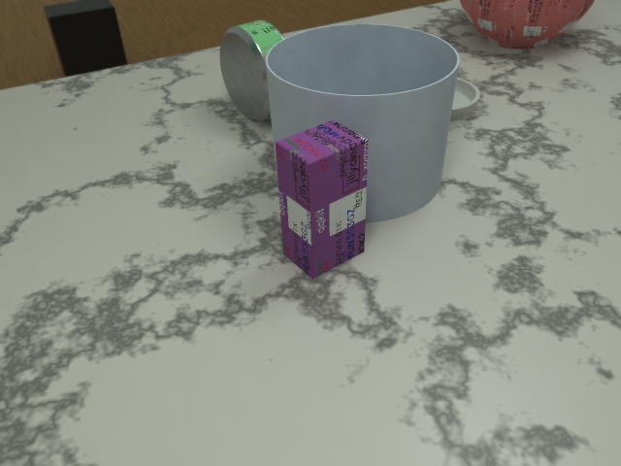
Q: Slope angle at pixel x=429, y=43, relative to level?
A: 89 degrees.
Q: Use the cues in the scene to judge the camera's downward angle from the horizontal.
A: 38 degrees.
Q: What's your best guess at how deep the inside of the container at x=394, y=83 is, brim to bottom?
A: 0.093 metres.
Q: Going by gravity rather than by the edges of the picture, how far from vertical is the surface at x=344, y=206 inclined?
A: 0 degrees.
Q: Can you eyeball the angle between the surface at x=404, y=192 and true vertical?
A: 1 degree.
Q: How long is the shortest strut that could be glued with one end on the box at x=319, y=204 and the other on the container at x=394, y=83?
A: 0.009 metres.
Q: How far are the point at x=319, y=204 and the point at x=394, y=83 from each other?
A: 0.187 metres.
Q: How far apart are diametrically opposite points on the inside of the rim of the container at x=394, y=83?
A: 0.131 metres.
